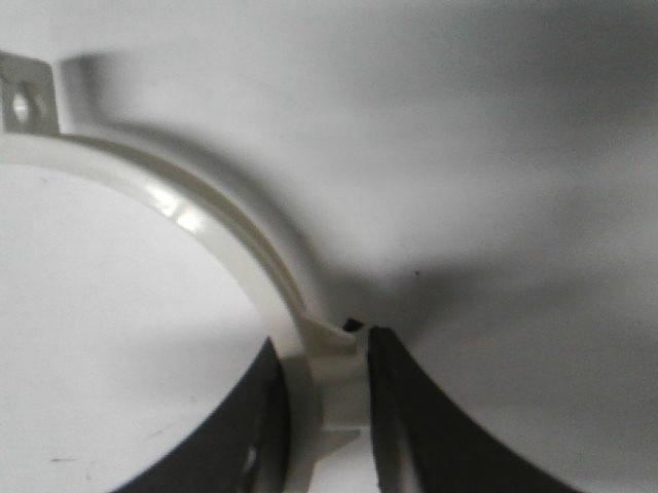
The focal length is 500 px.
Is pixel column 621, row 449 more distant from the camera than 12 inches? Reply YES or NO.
NO
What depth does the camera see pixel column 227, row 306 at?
I'd estimate 5.2 inches.
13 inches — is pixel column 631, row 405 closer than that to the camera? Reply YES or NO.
YES
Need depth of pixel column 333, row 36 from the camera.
It's about 4.5 inches away.
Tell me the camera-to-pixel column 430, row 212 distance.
That's 4.8 inches.
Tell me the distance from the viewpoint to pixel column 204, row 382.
Roughly 5.4 inches from the viewpoint.
